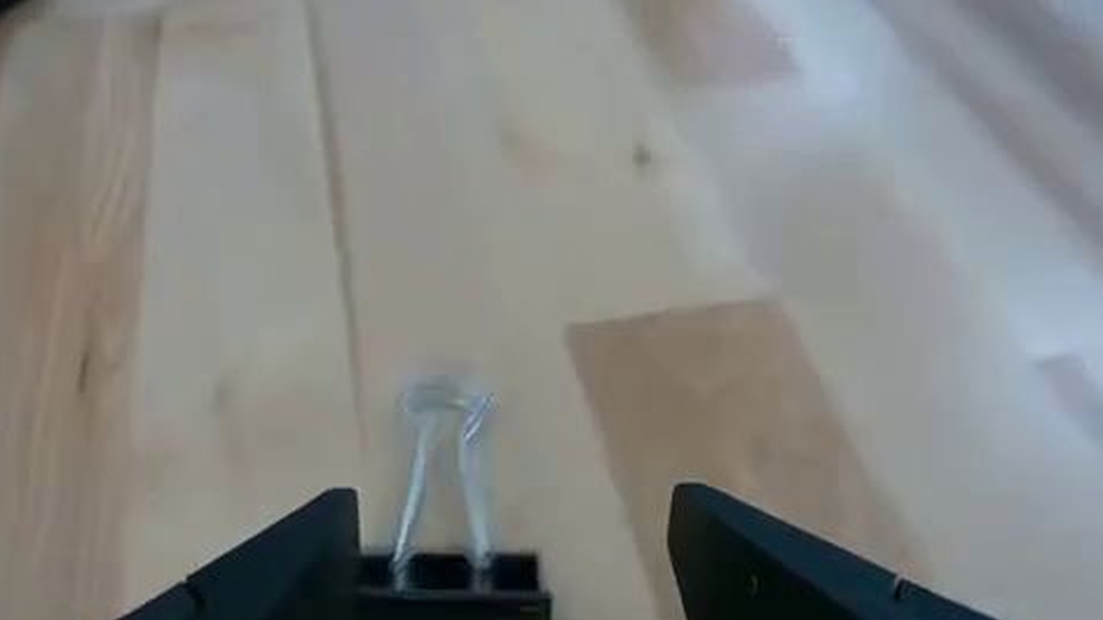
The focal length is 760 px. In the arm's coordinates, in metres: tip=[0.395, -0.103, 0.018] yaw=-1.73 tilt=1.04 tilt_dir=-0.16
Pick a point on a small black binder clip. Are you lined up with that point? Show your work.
Small black binder clip: pixel (450, 614)
Spot straight below the gripper: (514, 573)
Error right in the picture ≈ -0.010 m
Error up in the picture ≈ -0.008 m
Picture right, in the arm's axes = (cos(yaw), sin(yaw)) = (cos(-1.73), sin(-1.73)) = (-0.159, -0.987)
Picture up, in the arm's axes = (-sin(yaw), cos(yaw)) = (0.987, -0.159)
Move = error right * picture right + error up * picture up = -0.010 * (-0.159, -0.987) + (-0.008) * (0.987, -0.159) = (-0.006, 0.011) m
Target = tip + move = (0.395, -0.103) + (-0.006, 0.011) = (0.389, -0.092) m
Length of the move = sqrt((-0.006)^2 + 0.011^2) = 0.013 m
Lined up (within 0.02 m)? 0.013 < 0.02, so yes
